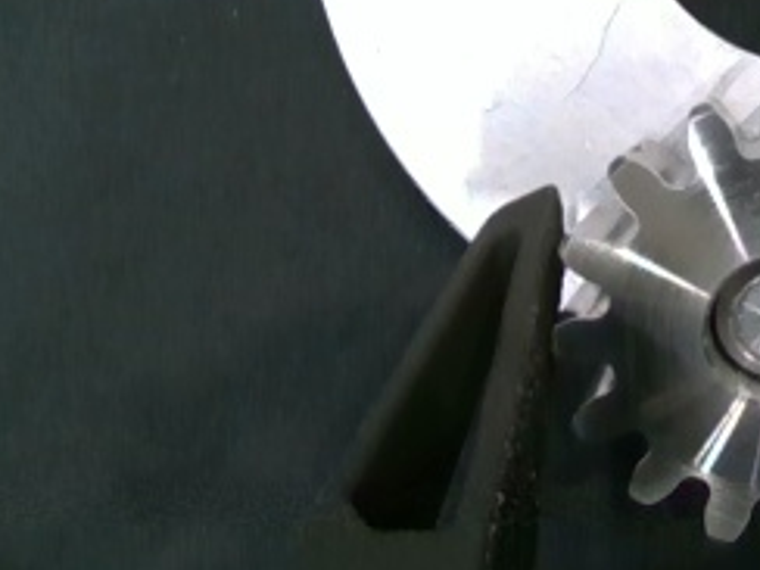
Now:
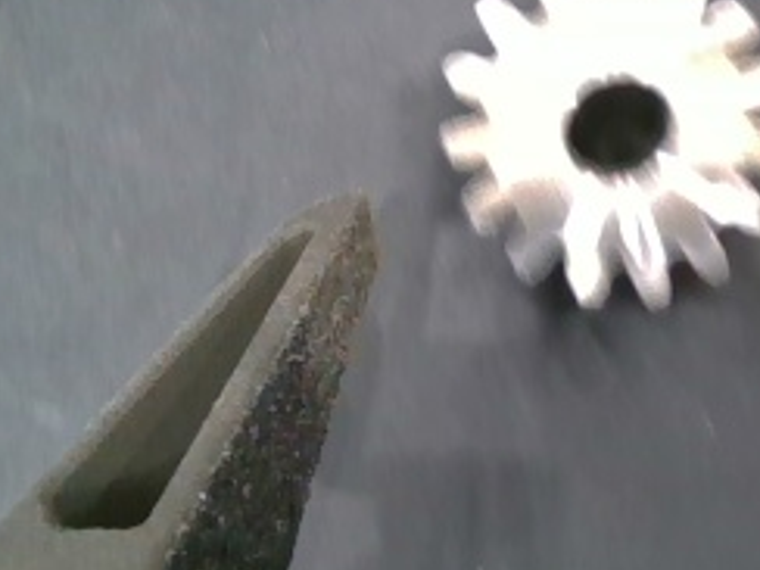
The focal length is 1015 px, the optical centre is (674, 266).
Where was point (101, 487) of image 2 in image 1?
on the gripper
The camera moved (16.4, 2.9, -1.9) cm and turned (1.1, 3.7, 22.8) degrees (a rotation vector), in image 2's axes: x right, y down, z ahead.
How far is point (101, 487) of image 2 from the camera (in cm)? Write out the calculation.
Same point in image 1: it moves with the camera, so can't triangulate
Depth by eye ≈ 8.1 cm
